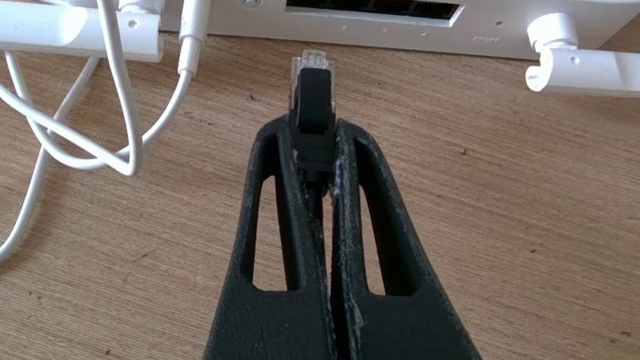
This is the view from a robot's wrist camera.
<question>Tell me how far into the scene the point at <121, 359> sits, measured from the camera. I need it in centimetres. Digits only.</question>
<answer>13.1</answer>
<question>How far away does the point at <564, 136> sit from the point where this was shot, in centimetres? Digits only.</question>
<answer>17.7</answer>
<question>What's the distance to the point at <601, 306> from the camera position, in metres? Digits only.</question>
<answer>0.159</answer>
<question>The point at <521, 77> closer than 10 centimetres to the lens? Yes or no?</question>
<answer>no</answer>
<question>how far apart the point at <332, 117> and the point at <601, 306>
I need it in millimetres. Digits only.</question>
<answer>100</answer>
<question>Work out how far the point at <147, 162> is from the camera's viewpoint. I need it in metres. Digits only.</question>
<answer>0.151</answer>
